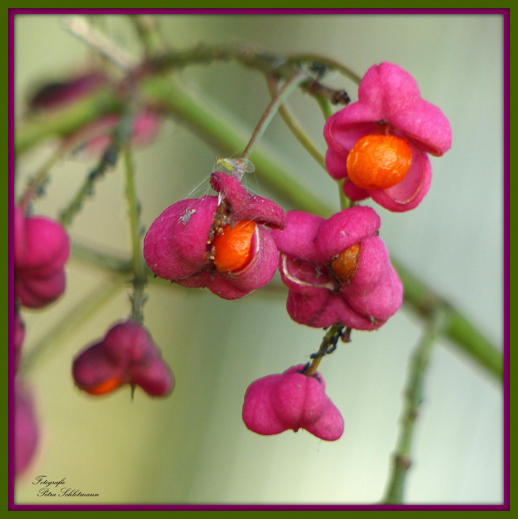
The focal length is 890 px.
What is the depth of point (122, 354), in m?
0.089
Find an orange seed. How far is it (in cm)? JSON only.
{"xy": [379, 161], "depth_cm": 7.8}
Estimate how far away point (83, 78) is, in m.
0.128
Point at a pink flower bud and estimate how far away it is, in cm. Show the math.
Location: (392, 120)
Endpoints: (385, 62), (391, 210)
Size in the image = sqrt((391 - 385)^2 + (210 - 62)^2) = 148 px
Physical size: about 1.3 cm
Distance = focal length * physical size / size in the image = 890 * 1.3 / 148 = 7.8 cm
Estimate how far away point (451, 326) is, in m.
0.119
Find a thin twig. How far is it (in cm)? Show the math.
Location: (411, 413)
Endpoints: (390, 503), (437, 315)
Size in the image = sqrt((437 - 390)^2 + (503 - 315)^2) = 194 px
Physical size: about 2.0 cm
Distance = focal length * physical size / size in the image = 890 * 2.0 / 194 = 9.2 cm
